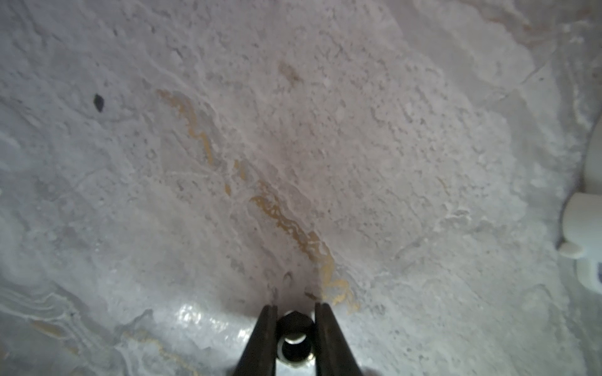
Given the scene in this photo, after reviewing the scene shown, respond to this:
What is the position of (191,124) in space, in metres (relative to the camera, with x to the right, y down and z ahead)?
(-0.042, -0.026, 0.086)

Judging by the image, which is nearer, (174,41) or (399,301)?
(174,41)

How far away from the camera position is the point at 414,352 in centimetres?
10.8

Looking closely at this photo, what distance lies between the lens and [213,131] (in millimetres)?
87

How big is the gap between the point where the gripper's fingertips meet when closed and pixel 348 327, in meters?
0.03

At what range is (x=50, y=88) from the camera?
8.0 cm

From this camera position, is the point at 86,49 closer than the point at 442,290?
Yes

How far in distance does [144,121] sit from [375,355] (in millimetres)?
146

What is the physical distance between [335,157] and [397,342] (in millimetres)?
93

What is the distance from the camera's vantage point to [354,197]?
95 millimetres

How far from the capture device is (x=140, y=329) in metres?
0.09

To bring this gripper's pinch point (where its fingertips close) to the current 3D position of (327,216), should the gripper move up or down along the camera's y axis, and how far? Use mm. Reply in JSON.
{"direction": "up", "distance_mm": 40}

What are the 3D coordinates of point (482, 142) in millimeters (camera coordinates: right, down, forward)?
(87, -22, 98)

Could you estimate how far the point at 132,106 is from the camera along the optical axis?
0.273 ft

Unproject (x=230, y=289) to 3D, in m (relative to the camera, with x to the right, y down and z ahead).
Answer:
(-0.029, 0.041, 0.095)

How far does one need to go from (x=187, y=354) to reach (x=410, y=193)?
12.4 centimetres

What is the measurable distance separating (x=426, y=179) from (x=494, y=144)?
0.119 ft

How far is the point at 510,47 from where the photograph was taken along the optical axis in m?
0.09

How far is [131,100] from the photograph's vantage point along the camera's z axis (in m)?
0.08

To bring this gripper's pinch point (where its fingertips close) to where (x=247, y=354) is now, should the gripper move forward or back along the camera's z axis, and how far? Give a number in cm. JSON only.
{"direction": "back", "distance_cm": 3.0}

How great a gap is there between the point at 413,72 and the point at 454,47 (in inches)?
0.82

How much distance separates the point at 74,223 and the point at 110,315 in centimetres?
4.0

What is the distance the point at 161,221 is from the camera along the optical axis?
0.293 ft

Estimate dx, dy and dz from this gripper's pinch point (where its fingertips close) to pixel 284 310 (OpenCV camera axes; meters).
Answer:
(-0.005, 0.002, 0.003)
